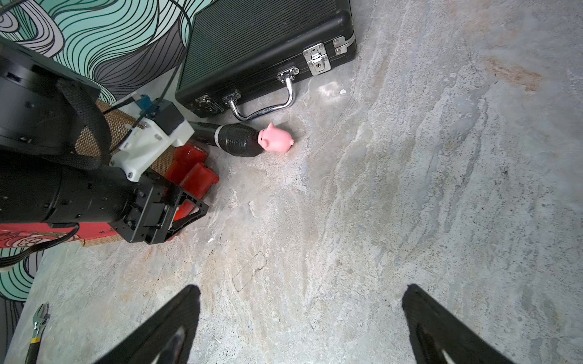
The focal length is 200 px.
What vertical jog, in the gripper's own frame, puts the fingertips in line with the tiny pink pig seen at [276, 140]? Give it in cm.
Up 1.0 cm
Is the black case seen at [252, 38] still farther away than 17 cm along the line the tool tip is pointing?
Options: No | Yes
Yes
Left or right: where is the tiny pink pig seen at [276, 140] relative to the jaws?
Options: left | right
left
You're looking through the wrist camera. How would you move to aim straight at the black case seen at [252, 38]?
Options: left 6.9 cm; down 12.7 cm | right 6.9 cm; down 12.7 cm | right 6.9 cm; up 12.7 cm | left 6.9 cm; up 12.7 cm
left 6.9 cm; up 12.7 cm
Give the along-axis distance from the fingertip plane to the tiny pink pig seen at [276, 140].
Options: 20.0 cm | 31.4 cm
20.0 cm
